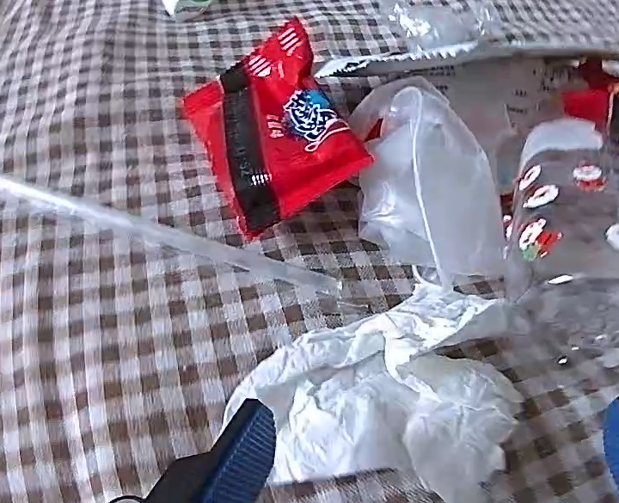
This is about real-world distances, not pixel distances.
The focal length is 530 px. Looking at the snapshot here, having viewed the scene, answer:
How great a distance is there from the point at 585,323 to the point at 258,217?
0.125 metres

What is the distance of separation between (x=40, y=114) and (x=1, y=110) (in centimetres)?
3.1

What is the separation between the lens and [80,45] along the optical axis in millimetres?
285

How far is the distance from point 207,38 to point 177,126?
88 mm

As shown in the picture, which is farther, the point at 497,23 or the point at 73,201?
the point at 497,23

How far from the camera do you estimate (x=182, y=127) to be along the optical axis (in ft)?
0.818

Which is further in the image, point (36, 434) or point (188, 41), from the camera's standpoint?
point (188, 41)

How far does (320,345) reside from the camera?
16.2 centimetres

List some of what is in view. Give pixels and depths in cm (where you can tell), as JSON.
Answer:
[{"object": "checked bedspread", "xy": [13, 378], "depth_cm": 16.7}, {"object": "clear plastic bag", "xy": [434, 180]}, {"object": "clear straw", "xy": [143, 224]}, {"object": "red snack wrapper", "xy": [271, 129], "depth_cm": 20.5}, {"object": "crushed clear bottle", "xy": [585, 241]}, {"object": "crumpled white tissue", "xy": [383, 395], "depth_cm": 15.0}]

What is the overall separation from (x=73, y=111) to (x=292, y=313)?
16.6cm

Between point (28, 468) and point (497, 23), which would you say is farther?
point (497, 23)

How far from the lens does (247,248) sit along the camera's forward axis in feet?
0.665

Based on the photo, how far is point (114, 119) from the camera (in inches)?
9.84

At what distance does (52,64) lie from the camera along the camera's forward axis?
10.80 inches

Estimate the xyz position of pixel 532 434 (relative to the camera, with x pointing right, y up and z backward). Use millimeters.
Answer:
(73, -62, -158)

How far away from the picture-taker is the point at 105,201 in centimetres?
21.7

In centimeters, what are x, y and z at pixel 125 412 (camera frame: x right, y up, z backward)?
(-6.2, -5.0, -16.1)

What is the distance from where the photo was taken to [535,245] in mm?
167
